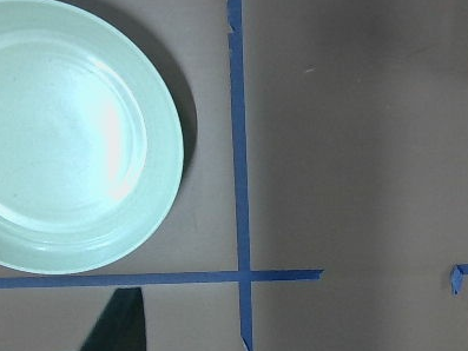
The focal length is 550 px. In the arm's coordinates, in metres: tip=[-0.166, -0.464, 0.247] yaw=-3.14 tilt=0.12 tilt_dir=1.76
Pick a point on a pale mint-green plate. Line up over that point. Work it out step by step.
Pale mint-green plate: pixel (38, 138)
Where the gripper would land: (283, 110)
Error right in the image ≈ -0.177 m
Error up in the image ≈ -0.015 m
Image right, in the arm's axes = (cos(yaw), sin(yaw)) = (cos(-3.14), sin(-3.14)) = (-1.000, -0.002)
Image up, in the arm's axes = (-sin(yaw), cos(yaw)) = (0.002, -1.000)
Move = error right × image right + error up × image up = -0.177 × (-1.000, -0.002) + (-0.015) × (0.002, -1.000) = (0.177, 0.015) m
Target = tip + move = (-0.166, -0.464) + (0.177, 0.015) = (0.011, -0.449) m
Distance to move = √(0.177² + 0.015²) = 0.178 m
Already lined up (within 0.02 m)? 0.178 ≥ 0.02, so no
